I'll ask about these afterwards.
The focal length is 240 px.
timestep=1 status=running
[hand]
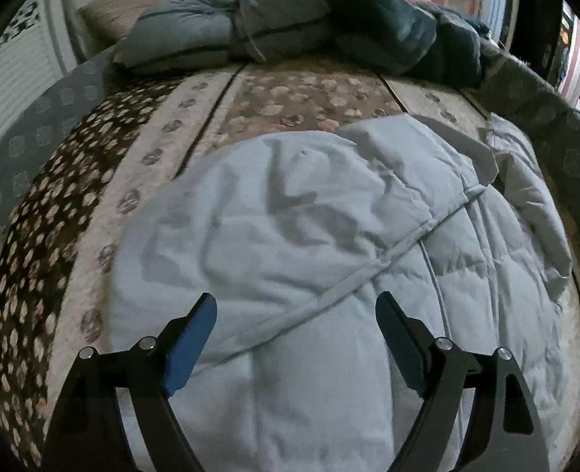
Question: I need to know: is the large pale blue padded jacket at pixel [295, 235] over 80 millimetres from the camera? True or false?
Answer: true

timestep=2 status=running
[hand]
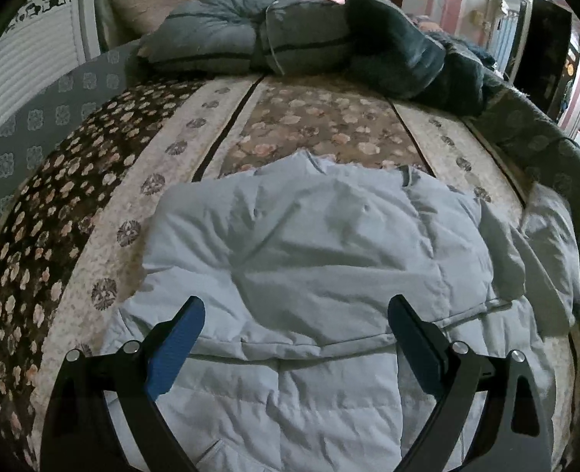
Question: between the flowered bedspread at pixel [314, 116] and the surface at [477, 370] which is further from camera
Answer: the flowered bedspread at pixel [314, 116]

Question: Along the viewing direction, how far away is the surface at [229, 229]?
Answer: 222 millimetres

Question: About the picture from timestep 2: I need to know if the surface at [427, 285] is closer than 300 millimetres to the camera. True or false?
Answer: true

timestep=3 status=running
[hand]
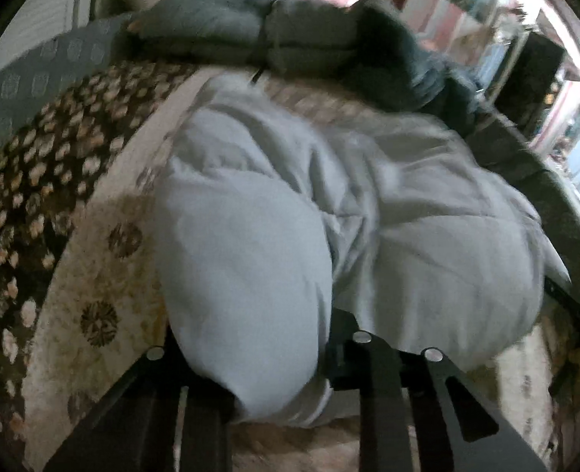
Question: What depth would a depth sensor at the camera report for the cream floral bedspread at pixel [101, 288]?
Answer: 186 millimetres

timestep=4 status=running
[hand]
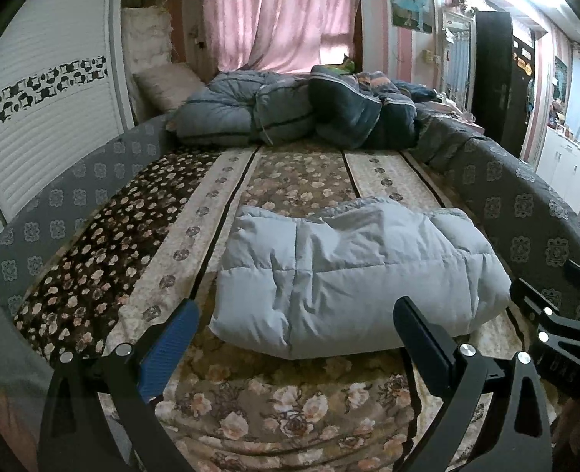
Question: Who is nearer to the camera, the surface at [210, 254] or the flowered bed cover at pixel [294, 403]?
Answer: the flowered bed cover at pixel [294, 403]

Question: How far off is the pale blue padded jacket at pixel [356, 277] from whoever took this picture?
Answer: 339 millimetres

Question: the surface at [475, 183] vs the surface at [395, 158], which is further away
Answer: the surface at [395, 158]

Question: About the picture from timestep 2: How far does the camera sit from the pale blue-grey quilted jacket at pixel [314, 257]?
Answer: 202 millimetres

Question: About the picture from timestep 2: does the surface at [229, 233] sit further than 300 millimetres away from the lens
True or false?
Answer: false

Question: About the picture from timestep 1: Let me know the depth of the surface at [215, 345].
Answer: 150 millimetres

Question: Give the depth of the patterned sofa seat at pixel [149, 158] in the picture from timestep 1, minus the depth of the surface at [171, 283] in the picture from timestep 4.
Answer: -138 millimetres

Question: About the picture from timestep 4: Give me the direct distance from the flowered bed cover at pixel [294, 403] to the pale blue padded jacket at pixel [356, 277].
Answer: 218 millimetres

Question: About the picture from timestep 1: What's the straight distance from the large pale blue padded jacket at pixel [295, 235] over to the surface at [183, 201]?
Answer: 102 millimetres

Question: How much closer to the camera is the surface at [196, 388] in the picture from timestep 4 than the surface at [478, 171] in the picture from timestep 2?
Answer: 123 millimetres

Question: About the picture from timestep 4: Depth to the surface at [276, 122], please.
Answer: 1127 millimetres

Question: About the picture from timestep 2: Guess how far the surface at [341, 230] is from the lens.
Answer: 212 millimetres

